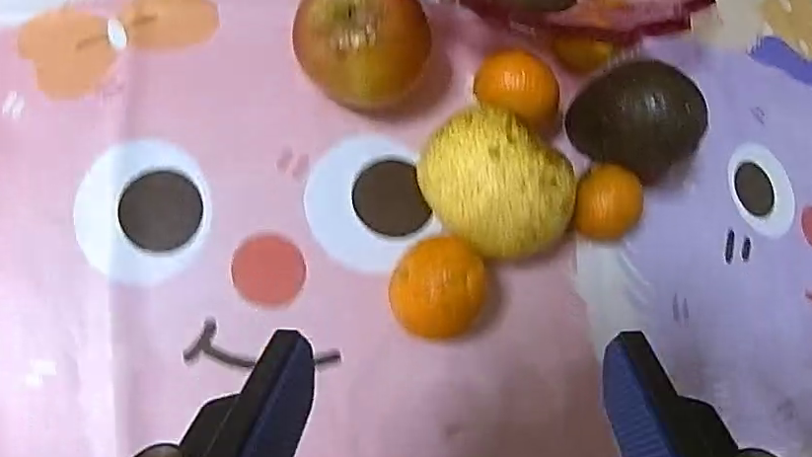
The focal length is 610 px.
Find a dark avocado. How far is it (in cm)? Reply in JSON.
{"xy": [637, 116], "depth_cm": 27.6}
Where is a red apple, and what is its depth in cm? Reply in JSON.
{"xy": [363, 37], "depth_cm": 25.8}
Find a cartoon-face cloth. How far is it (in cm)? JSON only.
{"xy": [72, 49], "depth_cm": 26.6}
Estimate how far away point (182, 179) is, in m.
0.265
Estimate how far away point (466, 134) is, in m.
0.258
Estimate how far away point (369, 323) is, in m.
0.272
